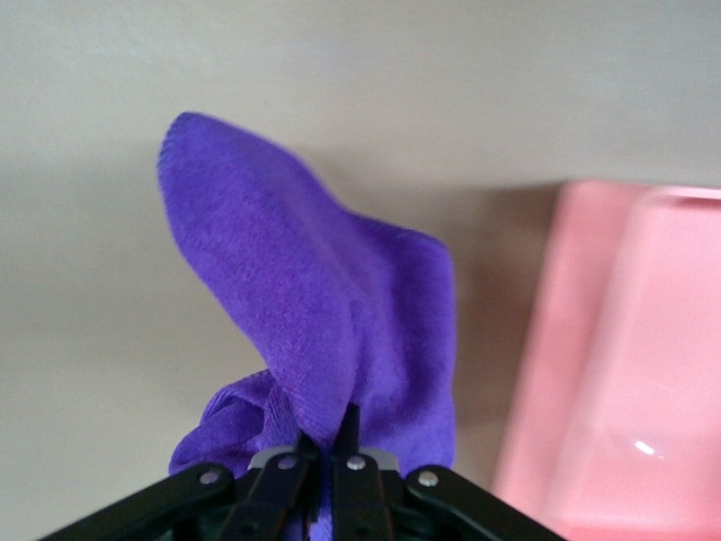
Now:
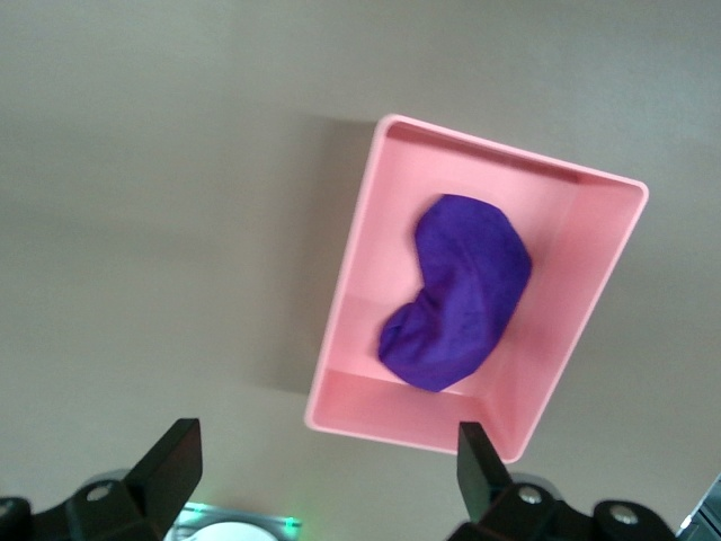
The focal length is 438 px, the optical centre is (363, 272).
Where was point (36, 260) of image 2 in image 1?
[100, 438]
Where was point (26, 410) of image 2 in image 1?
out of view
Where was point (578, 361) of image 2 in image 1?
out of view
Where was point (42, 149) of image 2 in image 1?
[87, 299]
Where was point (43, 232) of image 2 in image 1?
[103, 403]
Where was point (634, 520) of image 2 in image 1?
on the gripper
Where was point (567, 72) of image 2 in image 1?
out of view
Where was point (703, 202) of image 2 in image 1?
out of view
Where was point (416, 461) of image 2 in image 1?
out of view
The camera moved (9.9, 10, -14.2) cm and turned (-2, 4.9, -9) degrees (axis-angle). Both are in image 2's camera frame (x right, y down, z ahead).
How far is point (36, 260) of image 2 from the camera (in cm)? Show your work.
Match in image 1: (100, 438)
Lens distortion: small
With the camera's turn undone = (100, 438) rotated by (2, -4.9, 9) degrees = (26, 382)
Disparity in y = 382 - 260 = 122 px
Pixels from centre = 382 - 272 = 110 px
Depth = (focal length * move down - pixels from centre * move ahead) / disparity = (438 * 10 - 110 * (-14.2)) / 122 = (4380 - (-1562)) / 122 = 5942 / 122 = 48.7 cm
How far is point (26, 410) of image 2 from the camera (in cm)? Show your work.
Match in image 1: out of view, so can't triangulate
Depth ~ 55.9 cm
